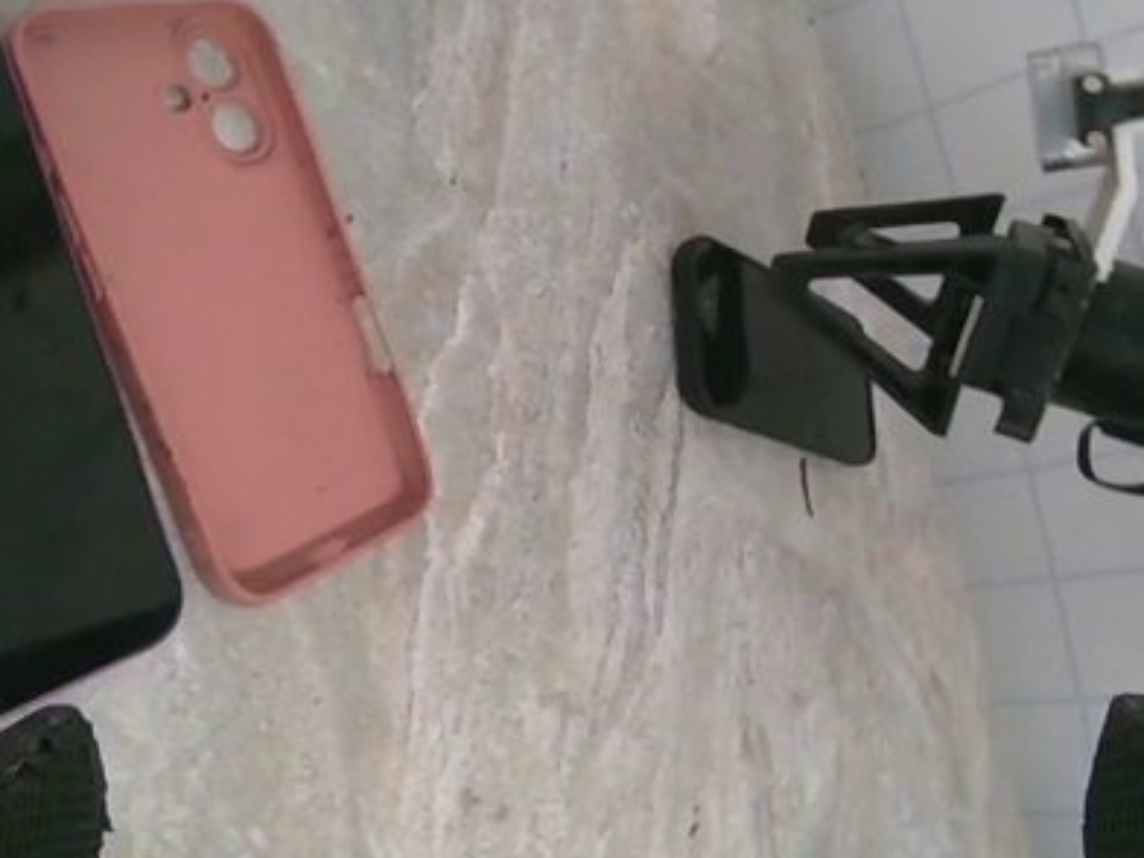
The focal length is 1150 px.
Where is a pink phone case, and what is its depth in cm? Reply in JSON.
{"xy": [217, 261], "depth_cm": 29.3}
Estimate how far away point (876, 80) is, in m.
0.69
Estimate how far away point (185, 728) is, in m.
0.26
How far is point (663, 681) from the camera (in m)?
0.40
